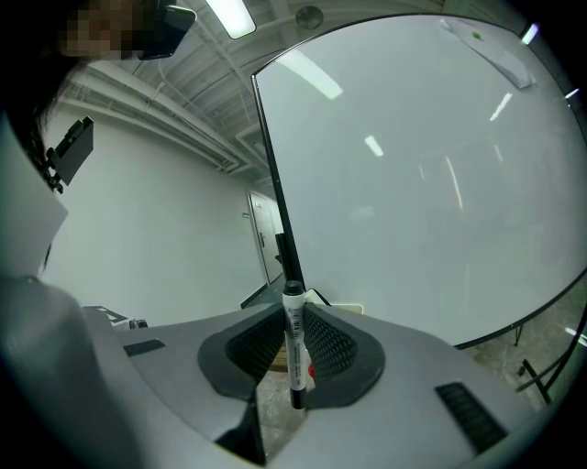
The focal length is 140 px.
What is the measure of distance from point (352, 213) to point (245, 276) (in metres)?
2.297

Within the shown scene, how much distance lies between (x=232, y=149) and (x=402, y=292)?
94.43 inches

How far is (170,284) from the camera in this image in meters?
1.047

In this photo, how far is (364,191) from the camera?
22.5 centimetres

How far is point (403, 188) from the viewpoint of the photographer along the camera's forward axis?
7.58 inches

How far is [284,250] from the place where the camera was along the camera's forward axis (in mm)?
300

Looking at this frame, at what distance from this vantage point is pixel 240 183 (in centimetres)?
274.2

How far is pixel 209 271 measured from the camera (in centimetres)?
156.8

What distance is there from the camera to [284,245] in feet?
0.984

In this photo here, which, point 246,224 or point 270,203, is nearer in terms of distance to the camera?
point 246,224

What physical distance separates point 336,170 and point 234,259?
84.64 inches

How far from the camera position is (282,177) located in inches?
11.75

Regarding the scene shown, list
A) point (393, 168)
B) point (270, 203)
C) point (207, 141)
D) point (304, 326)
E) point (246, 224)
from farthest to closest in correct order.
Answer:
point (270, 203), point (246, 224), point (207, 141), point (393, 168), point (304, 326)

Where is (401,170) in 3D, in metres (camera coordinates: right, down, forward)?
(0.184, -0.108, 0.190)

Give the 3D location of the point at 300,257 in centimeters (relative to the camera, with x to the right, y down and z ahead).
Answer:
(1.4, 5.1, 29.3)

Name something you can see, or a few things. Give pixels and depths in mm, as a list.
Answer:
- whiteboard (413,182): 183 mm
- white-barrelled marker (293,335): 98 mm

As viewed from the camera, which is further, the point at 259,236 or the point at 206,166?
the point at 259,236

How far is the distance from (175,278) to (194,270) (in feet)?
0.842
